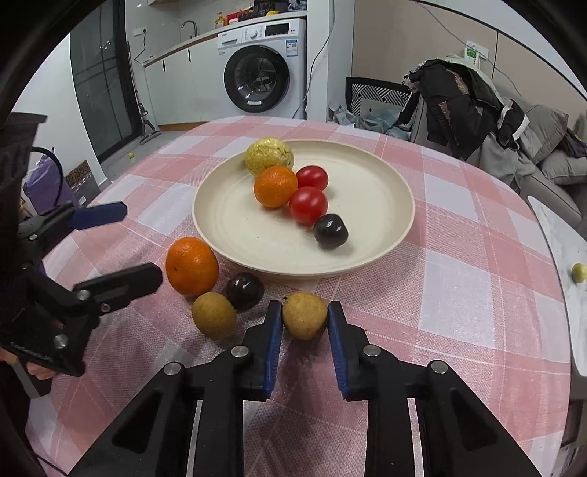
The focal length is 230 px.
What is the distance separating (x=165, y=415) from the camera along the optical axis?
43 millimetres

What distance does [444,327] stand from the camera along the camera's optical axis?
0.472 feet

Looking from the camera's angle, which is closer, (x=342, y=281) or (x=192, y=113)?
(x=342, y=281)

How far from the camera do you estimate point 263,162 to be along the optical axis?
0.226 metres

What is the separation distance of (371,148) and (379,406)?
0.374m

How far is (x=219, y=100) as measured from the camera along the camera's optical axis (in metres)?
1.670

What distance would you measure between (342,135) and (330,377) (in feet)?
1.289

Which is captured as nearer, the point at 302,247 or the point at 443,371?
the point at 443,371

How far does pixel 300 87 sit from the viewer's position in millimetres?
1271

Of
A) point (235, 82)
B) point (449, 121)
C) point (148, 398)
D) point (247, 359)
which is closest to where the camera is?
point (148, 398)

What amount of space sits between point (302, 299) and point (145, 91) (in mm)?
3251

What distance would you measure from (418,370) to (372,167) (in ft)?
0.794

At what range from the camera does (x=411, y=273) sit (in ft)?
0.583

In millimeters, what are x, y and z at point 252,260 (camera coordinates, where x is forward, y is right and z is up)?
(181, -42, -6)

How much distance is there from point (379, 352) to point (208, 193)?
0.715 feet

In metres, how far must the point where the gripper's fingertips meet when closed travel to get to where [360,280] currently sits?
0.066

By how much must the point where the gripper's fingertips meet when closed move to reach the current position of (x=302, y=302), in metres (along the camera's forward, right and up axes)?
(-0.009, -0.002, 0.010)

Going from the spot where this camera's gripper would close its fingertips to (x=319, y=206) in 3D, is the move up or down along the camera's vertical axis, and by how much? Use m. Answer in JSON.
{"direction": "up", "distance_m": 0.077}

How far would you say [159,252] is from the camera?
0.647ft

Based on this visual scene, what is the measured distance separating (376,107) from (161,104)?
2.473m

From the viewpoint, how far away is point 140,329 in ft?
0.467

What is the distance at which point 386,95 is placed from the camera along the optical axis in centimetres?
150.8

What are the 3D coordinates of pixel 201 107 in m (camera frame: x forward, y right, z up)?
(1.799, -1.069, 1.519)

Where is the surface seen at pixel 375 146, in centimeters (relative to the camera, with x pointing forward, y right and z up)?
(34.6, 12.4, 18.6)

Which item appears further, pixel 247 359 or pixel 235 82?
pixel 235 82

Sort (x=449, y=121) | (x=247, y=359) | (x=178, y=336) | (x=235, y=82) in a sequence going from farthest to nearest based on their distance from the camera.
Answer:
(x=235, y=82) → (x=449, y=121) → (x=178, y=336) → (x=247, y=359)

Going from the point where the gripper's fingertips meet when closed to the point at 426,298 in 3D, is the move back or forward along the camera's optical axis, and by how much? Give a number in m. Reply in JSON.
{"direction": "forward", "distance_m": 0.033}
